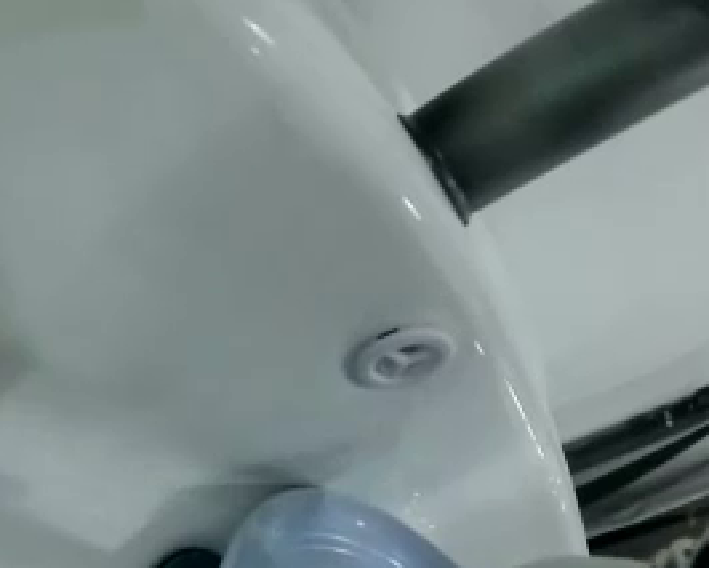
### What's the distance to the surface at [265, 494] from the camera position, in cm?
15

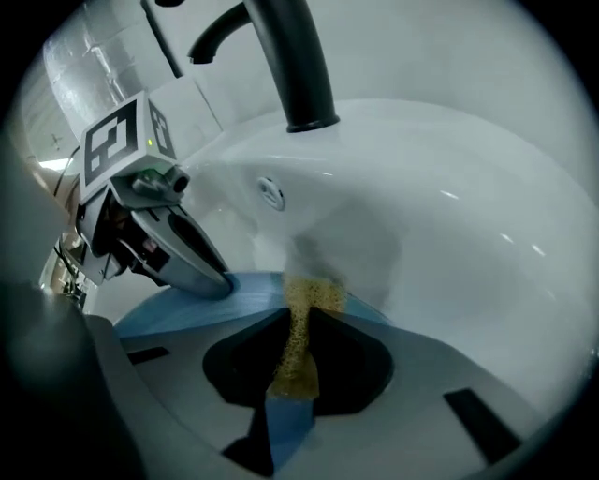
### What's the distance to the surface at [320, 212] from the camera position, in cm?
8

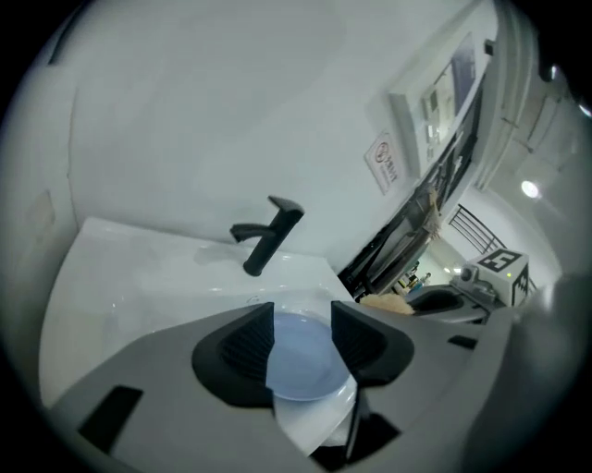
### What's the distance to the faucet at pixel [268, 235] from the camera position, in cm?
24

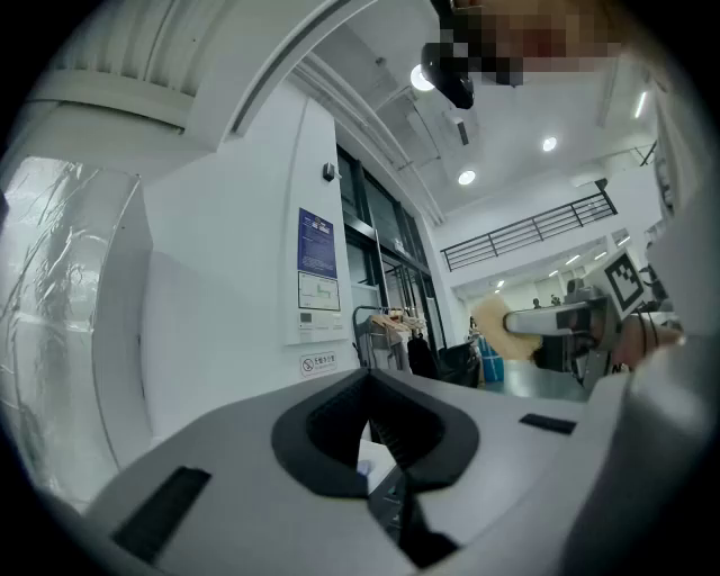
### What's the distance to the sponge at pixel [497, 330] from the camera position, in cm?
18

